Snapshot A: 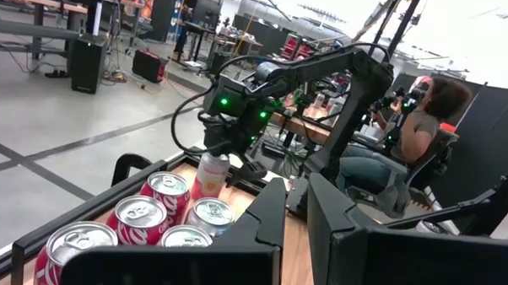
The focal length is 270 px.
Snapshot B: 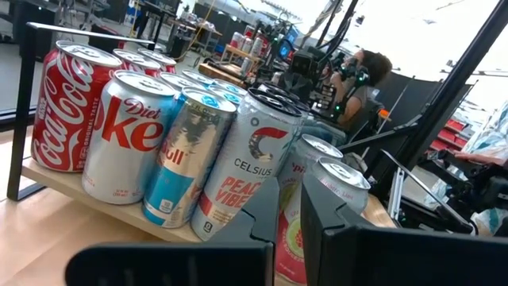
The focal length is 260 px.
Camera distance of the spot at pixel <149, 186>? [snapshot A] About 0.35 m
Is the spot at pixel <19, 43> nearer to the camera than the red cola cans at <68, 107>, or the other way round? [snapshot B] The red cola cans at <68, 107>
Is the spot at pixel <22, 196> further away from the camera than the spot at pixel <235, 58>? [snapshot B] No
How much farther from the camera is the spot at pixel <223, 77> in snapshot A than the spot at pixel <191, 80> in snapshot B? 0.17 m
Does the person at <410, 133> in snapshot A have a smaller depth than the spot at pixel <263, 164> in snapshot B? No
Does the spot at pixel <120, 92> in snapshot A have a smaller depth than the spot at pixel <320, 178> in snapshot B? No
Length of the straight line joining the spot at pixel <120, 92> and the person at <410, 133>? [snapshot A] About 3.46 m
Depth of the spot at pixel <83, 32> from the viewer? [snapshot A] About 3.42 m
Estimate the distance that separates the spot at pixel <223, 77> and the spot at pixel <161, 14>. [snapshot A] About 5.68 m
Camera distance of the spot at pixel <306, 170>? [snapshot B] About 0.26 m
